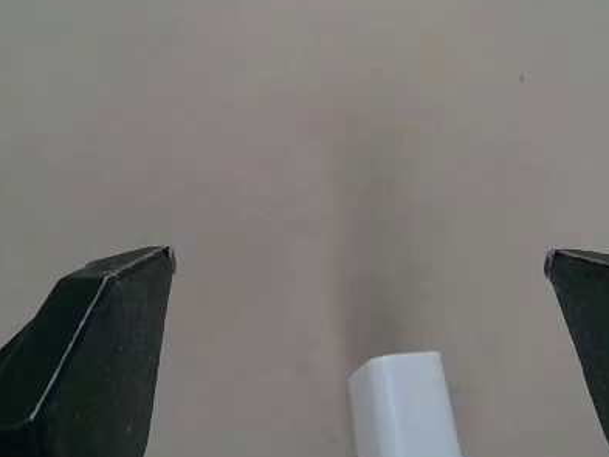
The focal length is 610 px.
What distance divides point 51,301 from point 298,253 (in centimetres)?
15.0

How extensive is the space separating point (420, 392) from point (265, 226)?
79mm

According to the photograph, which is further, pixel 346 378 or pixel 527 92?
pixel 527 92

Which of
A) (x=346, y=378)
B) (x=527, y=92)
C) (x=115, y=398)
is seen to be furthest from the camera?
(x=527, y=92)

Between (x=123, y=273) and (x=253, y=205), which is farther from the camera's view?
(x=253, y=205)

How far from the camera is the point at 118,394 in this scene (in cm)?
7.7

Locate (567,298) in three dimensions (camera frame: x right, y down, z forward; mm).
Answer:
(42, 11, 98)

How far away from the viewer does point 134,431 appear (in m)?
0.08

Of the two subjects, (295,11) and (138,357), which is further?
(295,11)

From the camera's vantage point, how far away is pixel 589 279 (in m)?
0.09

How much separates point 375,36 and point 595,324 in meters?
0.21

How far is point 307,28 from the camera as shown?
0.870ft

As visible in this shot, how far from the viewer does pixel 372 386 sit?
192mm

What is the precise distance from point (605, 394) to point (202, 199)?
161 mm

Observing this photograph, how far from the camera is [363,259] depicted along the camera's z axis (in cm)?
22.2

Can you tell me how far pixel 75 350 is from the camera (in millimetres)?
66

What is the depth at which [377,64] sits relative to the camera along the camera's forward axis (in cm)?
26.4

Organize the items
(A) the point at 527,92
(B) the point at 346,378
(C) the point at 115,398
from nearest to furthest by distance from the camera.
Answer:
(C) the point at 115,398 < (B) the point at 346,378 < (A) the point at 527,92

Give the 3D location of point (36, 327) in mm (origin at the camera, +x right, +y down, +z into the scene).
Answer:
(-30, 11, 68)

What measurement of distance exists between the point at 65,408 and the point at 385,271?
0.17 m

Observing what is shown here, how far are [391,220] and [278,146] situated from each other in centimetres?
5.2

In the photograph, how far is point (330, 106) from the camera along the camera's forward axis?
24.9 cm

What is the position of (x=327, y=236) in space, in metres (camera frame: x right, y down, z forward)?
(0.009, 0.003, 0.224)
